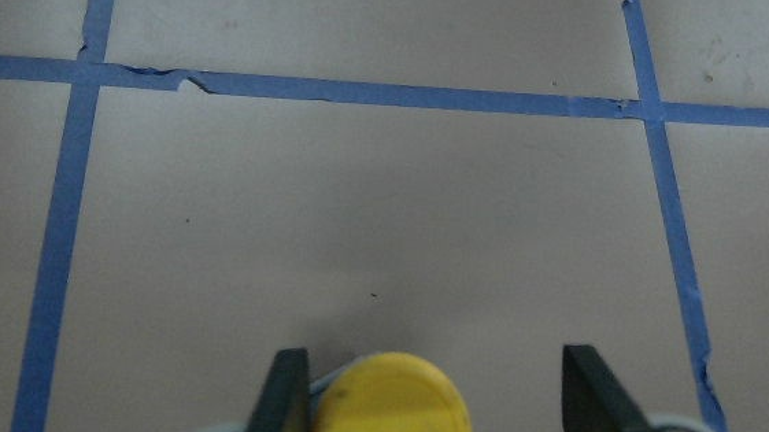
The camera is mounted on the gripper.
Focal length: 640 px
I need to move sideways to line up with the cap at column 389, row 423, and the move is 11 mm left.
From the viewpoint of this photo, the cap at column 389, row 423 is 157 mm away.
